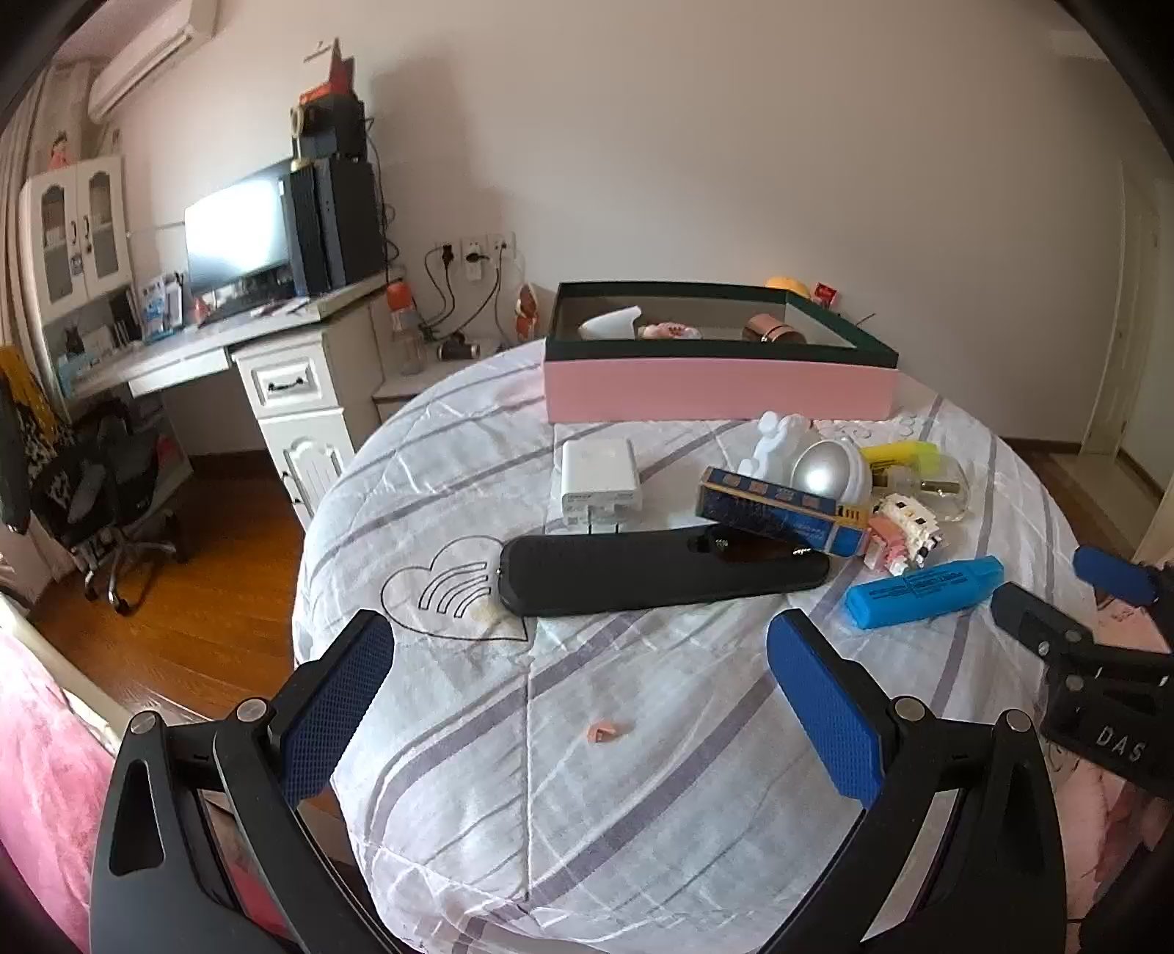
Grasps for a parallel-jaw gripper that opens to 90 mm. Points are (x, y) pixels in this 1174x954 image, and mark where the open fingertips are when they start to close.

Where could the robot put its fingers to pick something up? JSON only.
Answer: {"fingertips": [[544, 489], [657, 486]]}

